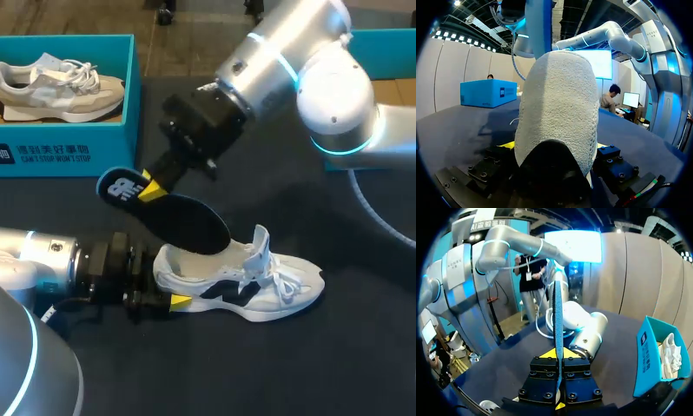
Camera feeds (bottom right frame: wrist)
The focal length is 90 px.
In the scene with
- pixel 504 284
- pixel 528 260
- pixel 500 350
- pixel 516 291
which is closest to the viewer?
pixel 500 350

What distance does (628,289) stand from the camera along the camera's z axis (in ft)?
3.981

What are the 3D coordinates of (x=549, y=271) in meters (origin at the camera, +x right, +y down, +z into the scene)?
(-0.064, -0.254, 0.500)

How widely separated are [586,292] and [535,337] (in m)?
1.841

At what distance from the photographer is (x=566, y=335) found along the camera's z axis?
0.458 m

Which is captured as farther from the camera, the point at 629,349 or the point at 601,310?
the point at 601,310

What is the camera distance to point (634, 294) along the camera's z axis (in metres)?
1.140

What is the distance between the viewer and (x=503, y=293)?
1901 mm

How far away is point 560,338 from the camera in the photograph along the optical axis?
95mm

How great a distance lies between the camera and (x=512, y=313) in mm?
2272

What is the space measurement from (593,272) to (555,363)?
1942 mm

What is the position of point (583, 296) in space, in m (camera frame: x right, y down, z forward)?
(0.555, -0.423, 2.133)

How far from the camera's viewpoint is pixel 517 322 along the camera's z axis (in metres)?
1.956

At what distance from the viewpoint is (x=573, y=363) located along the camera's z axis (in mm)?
77

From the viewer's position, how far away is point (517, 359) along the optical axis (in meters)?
0.330

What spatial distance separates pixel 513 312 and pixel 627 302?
8.869 ft

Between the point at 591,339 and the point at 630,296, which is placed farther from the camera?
the point at 630,296

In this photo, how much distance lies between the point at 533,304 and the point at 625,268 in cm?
167.3

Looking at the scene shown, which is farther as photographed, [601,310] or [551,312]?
[601,310]

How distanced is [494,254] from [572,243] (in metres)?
1.548

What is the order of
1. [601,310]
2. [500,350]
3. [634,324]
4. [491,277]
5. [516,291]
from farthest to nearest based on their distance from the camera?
[516,291], [601,310], [634,324], [491,277], [500,350]

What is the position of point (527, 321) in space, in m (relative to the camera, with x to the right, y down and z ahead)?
(-0.753, 0.165, 1.990)

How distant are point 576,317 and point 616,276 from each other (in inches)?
60.88
